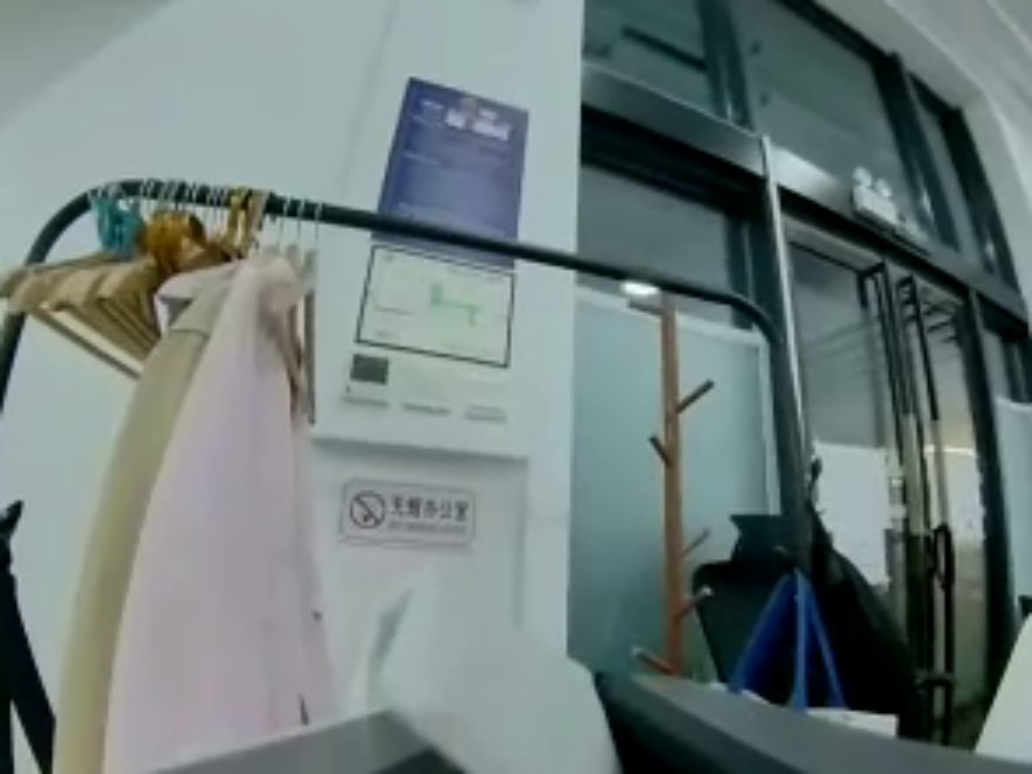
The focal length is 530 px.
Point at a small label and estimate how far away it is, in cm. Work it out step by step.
Pixel: (386, 513)
Edge pixels: (345, 510), (474, 519)
Size in the image = sqrt((474 - 345)^2 + (519 - 510)^2) = 129 px
True size: about 24.0 cm
Distance = focal length * true size / size in the image = 530 * 24.0 / 129 = 98.6 cm
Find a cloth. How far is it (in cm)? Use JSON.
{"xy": [222, 635], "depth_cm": 26.5}
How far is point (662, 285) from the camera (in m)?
0.754
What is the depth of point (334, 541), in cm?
88.1
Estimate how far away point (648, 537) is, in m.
1.552
